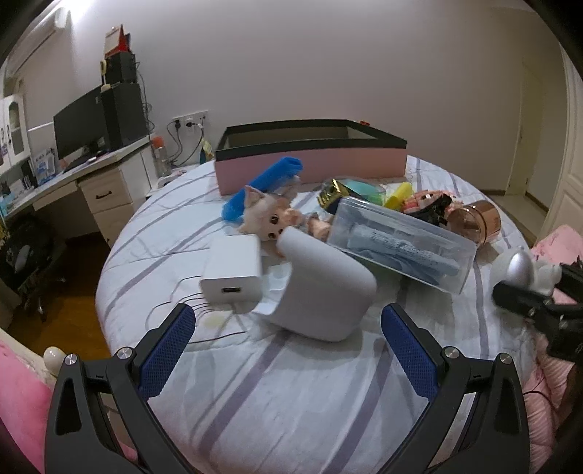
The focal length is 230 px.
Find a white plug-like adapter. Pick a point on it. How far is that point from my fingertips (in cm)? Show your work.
Where the fingertips would meet: at (285, 298), depth ≈ 13.1 cm
White plug-like adapter: at (231, 275), depth ≈ 13.2 cm
Forward = object depth − fingertip depth = 13.2 − 13.1 = 0.1 cm
Right of the fingertips ≈ -3.3 cm
Down from the fingertips ≈ -1.3 cm
Distance = √(forward² + right² + down²) = √(0.1² + (-3.3)² + (-1.3)²) = 3.5 cm
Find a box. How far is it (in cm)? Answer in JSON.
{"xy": [426, 252], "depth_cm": 11.6}
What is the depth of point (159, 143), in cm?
111.1
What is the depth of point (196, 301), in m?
0.14
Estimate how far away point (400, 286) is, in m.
0.14
